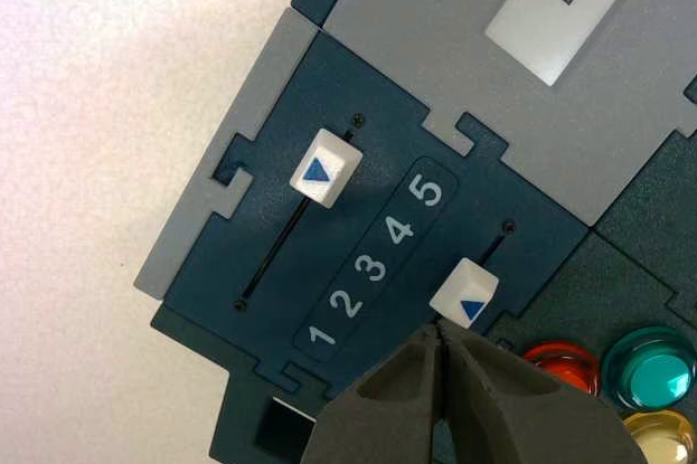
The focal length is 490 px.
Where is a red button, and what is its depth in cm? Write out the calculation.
Position in the image: (559, 357)
Opposite edges: (537, 346), (599, 377)
Size in the image = sqrt((599 - 537)^2 + (377 - 346)^2) = 69 px
Physical size: about 2.4 cm
Depth = focal length * physical size / size in the image = 490 * 2.4 / 69 = 17.0 cm
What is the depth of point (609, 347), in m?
0.163
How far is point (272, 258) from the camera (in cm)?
15.3
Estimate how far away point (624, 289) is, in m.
0.157
